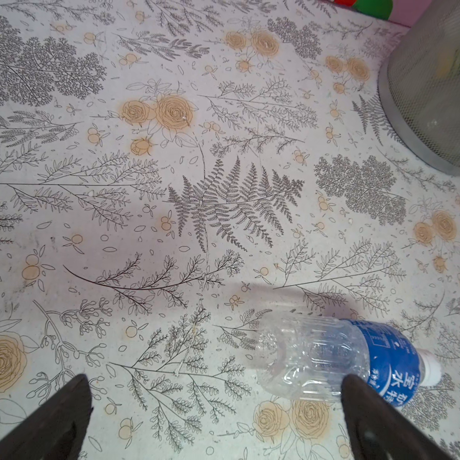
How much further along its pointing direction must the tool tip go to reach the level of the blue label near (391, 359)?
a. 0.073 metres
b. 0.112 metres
a.
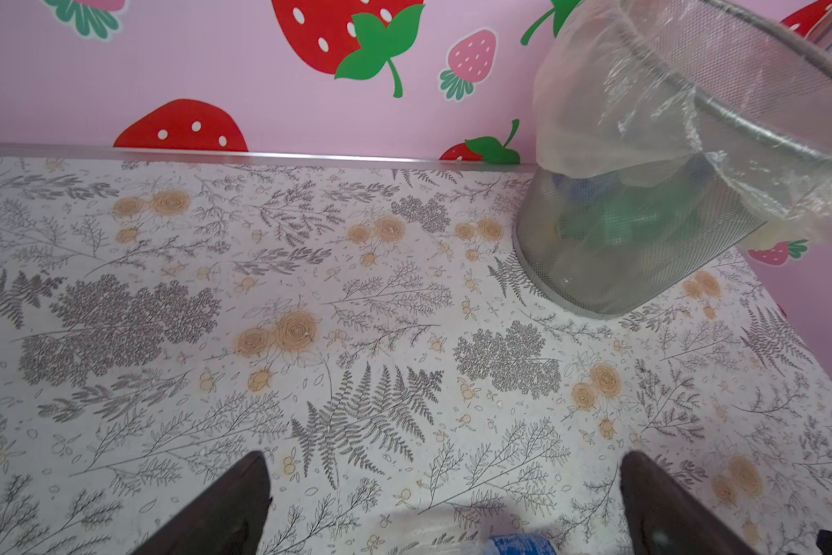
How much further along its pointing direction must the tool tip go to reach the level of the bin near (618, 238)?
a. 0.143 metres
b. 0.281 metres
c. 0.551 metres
b.
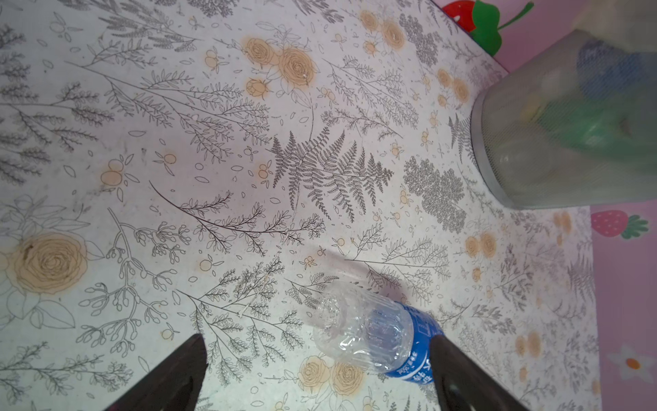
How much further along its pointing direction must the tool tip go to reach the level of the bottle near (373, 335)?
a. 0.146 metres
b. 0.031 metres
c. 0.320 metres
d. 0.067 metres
d.
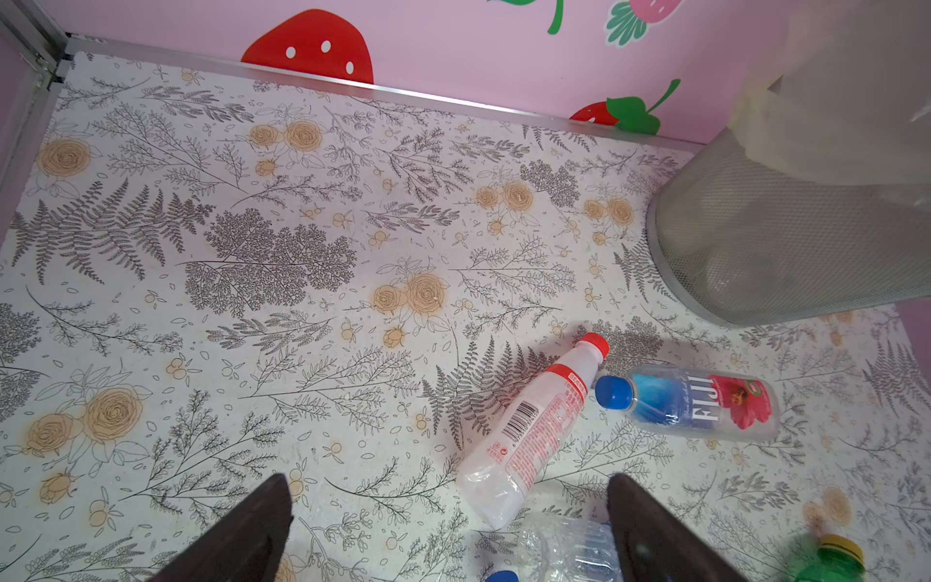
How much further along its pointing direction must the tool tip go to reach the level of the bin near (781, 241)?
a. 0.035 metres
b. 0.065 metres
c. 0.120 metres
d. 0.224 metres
d.
